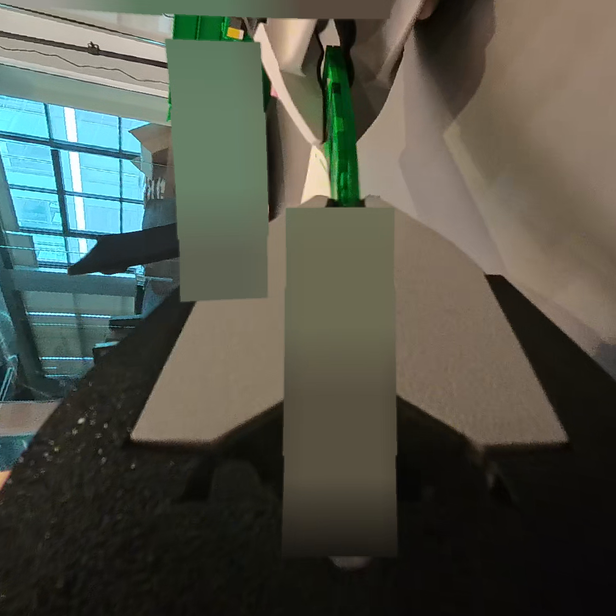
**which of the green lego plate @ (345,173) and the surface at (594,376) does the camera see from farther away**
The green lego plate @ (345,173)

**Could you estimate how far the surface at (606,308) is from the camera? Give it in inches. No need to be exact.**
4 inches

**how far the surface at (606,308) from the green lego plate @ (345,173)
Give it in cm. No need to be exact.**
8 centimetres

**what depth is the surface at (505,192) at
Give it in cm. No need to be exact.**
14 centimetres

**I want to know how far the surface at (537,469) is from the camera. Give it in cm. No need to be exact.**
6 centimetres

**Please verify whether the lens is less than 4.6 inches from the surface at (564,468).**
Yes

